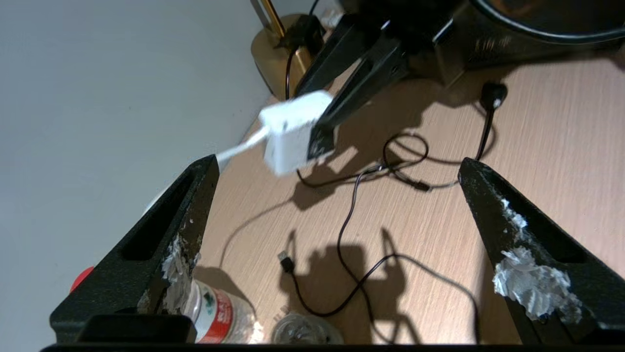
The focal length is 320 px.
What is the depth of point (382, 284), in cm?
37.3
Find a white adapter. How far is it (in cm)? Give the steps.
Pixel: (289, 118)
Opposite edges: (289, 100), (309, 163)
Apparent span = sqrt((309 - 289)^2 + (163 - 100)^2) = 66 px
Actual span ≈ 4.8 cm
Depth = focal length * actual span / apparent span = 320 * 4.8 / 66 = 23.3 cm
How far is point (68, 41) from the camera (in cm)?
35.5
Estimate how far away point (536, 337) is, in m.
0.075
